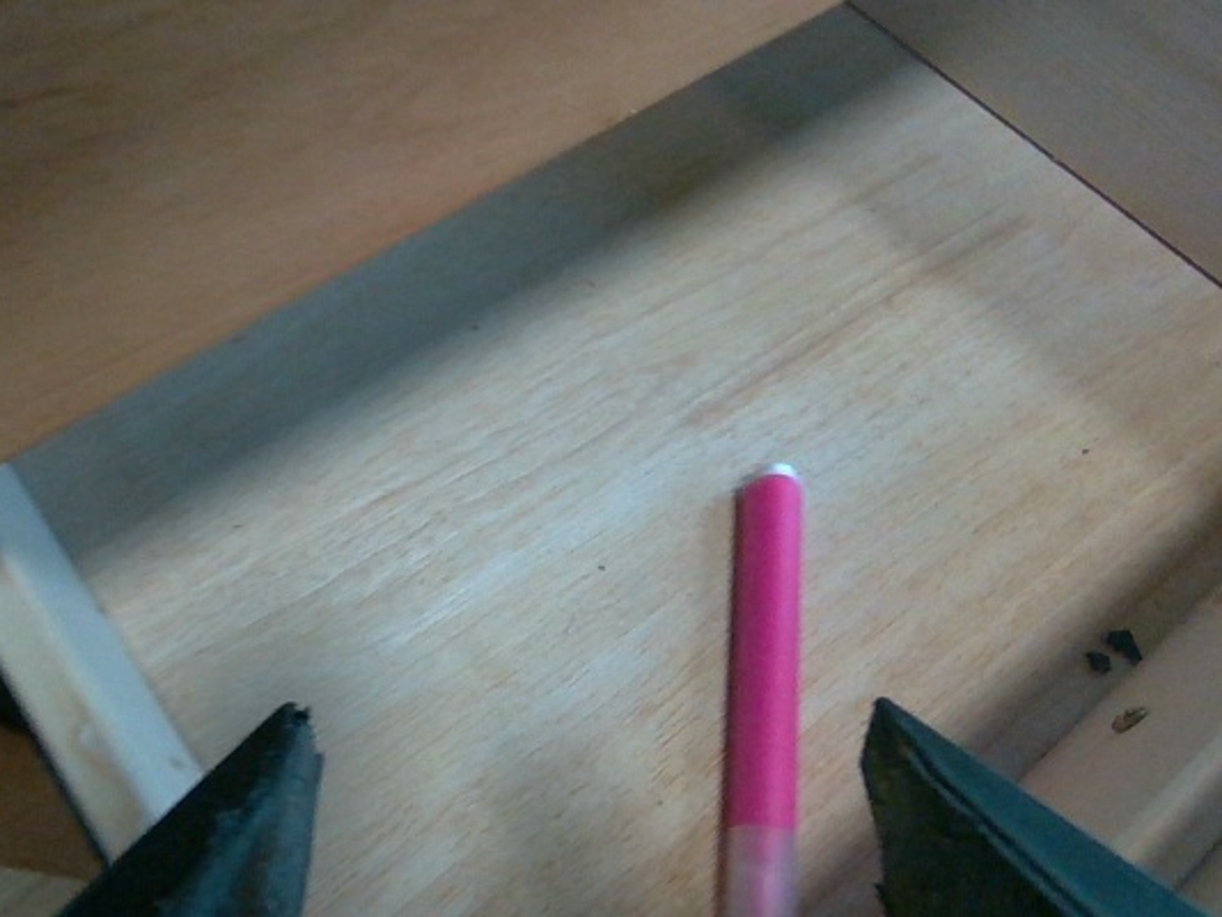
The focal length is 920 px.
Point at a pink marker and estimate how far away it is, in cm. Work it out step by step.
Location: (760, 755)
Opposite edges: (727, 730), (796, 731)
Apparent size = √((796 − 727)² + (731 − 730)²) = 69 px
Real size ≈ 1.7 cm
Distance = focal length × real size / apparent size = 920 × 1.7 / 69 = 22.7 cm
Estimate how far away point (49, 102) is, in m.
0.089
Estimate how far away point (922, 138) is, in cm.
31.6
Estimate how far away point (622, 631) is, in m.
0.240
